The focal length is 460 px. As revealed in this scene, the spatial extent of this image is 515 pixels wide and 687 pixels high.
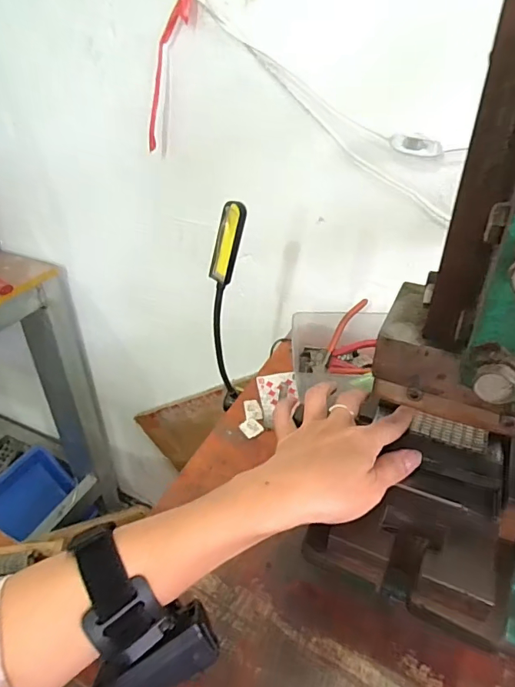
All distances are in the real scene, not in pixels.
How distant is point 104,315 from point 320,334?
51.2 centimetres

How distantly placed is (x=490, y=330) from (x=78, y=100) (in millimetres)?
738

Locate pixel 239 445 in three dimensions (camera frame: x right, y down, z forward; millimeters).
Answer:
(-20, 113, 519)

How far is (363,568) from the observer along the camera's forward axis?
31.3 cm

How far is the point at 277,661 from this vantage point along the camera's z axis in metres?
0.346

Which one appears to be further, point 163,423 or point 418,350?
point 163,423

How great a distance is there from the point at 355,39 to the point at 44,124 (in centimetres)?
52.3

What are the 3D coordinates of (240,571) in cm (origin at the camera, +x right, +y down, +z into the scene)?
(-1.4, 19.2, 40.0)

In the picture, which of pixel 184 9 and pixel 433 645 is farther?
pixel 184 9

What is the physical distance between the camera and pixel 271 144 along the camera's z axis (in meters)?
0.590

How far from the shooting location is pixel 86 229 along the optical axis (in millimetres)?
866

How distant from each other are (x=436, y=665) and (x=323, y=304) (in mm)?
453

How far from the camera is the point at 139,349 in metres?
0.986

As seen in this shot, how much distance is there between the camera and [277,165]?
60.2 cm

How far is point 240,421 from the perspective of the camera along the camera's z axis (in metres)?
0.544

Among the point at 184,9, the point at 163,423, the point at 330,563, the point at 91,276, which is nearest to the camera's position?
the point at 330,563

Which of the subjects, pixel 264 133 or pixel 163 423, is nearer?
pixel 264 133

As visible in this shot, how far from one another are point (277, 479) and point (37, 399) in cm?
131.2

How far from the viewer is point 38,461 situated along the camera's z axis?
1.202m

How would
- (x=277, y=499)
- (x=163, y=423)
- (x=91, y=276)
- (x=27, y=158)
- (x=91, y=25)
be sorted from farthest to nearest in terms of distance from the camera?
(x=163, y=423) → (x=91, y=276) → (x=27, y=158) → (x=91, y=25) → (x=277, y=499)

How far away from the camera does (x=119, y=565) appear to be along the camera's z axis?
0.828 feet

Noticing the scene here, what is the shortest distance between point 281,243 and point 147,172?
0.817 ft

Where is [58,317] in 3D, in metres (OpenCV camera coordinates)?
(-0.403, -0.054, 0.935)
